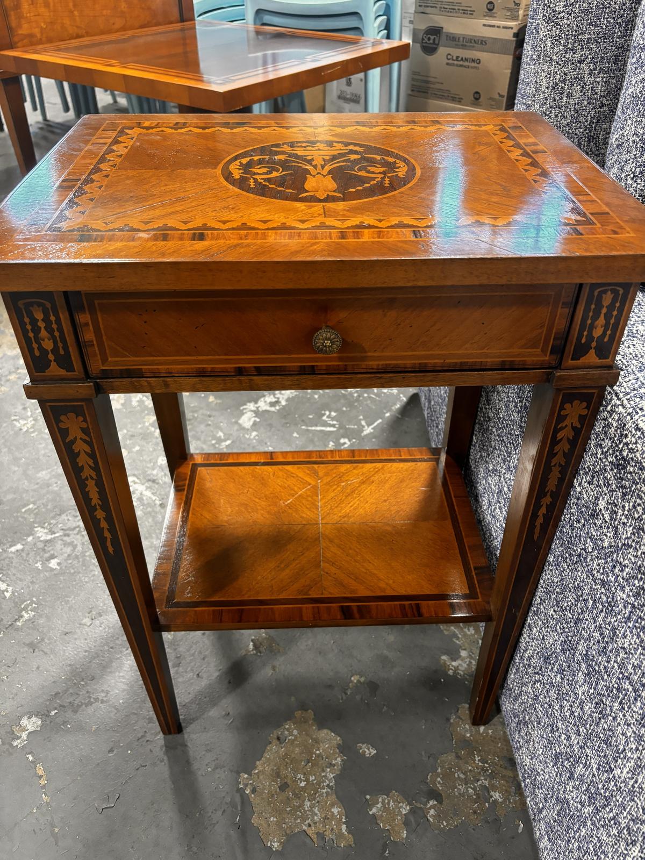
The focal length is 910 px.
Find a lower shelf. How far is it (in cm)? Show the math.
Location: (318, 541)
Opposite edges: (161, 546), (478, 538)
Size in the image = √((478 − 161)² + (546 − 538)²) = 317 px
Real size ≈ 38.3 cm
Distance from the camera = focal length × real size / size in the image = 910 × 38.3 / 317 = 109.9 cm
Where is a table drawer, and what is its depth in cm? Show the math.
Location: (300, 316)
Opposite edges: (80, 333), (565, 322)
Size in the image = √((565 − 80)² + (333 − 322)²) = 485 px
Real size ≈ 40.7 cm
Distance from the camera = focal length × real size / size in the image = 910 × 40.7 / 485 = 76.4 cm
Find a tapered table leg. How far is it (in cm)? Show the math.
Location: (532, 524)
Opposite edges: (475, 722), (571, 389)
Size in the image = √((571 − 475)² + (722 − 389)²) = 347 px
Real size ≈ 33.2 cm
Distance from the camera = focal length × real size / size in the image = 910 × 33.2 / 347 = 87.1 cm
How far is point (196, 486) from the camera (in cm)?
120.4
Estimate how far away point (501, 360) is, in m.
0.784
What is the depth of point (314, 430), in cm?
155.2
